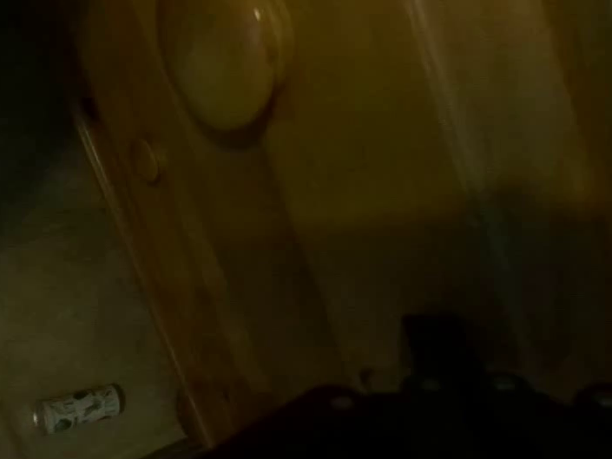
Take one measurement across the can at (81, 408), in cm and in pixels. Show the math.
Real size ≈ 11.1 cm
Endpoints: (33, 421), (125, 397)
Size in the image = √((125 - 33)² + (421 - 397)²) = 95 px
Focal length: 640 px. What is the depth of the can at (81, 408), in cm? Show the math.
Distance = focal length · real size / size in the image = 640 · 11.1 / 95 = 74.8 cm
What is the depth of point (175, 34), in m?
0.182
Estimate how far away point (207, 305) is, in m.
0.679
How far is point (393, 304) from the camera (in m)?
0.189
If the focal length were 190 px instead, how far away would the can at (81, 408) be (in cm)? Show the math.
Distance = focal length · real size / size in the image = 190 · 11.1 / 95 = 22.2 cm
